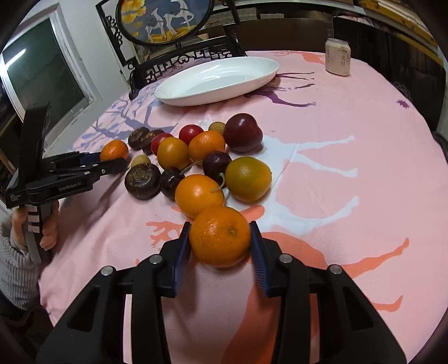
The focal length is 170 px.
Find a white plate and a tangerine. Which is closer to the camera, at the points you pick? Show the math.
White plate: pixel (218, 80), depth ≈ 33.2 cm
Tangerine: pixel (220, 231), depth ≈ 9.6 cm
Depths: 9.6 < 33.2
Closer: tangerine
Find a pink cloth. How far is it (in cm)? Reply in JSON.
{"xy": [358, 196], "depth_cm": 11.5}
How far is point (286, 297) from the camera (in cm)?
5.2
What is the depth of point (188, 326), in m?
0.088
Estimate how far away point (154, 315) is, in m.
0.043
